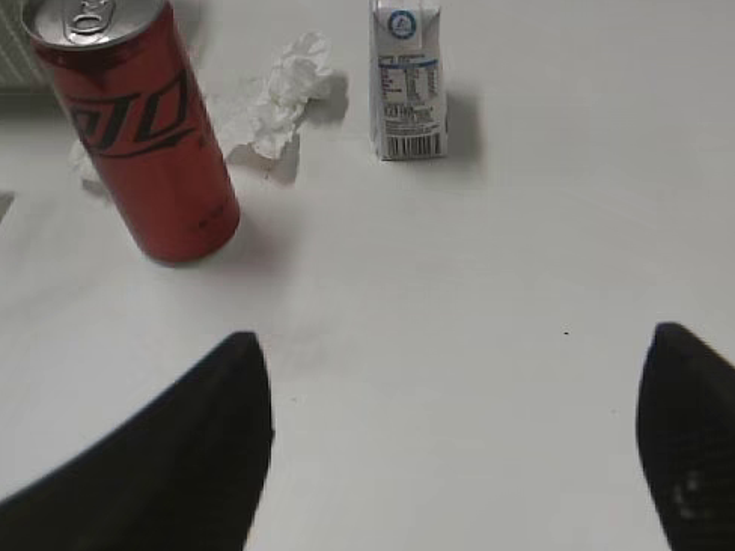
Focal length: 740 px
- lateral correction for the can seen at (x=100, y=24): Left
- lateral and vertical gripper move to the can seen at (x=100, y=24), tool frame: Left 0.13 m and up 0.03 m
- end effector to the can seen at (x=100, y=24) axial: 0.19 m
